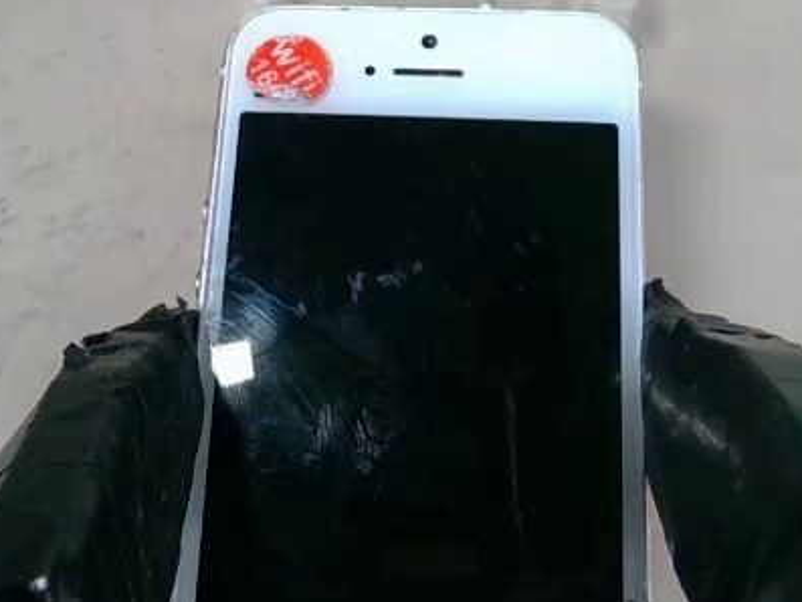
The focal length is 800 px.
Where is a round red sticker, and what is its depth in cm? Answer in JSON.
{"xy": [291, 65], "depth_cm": 10.5}
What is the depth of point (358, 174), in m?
0.102
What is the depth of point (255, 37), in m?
0.106
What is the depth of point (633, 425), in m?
0.094
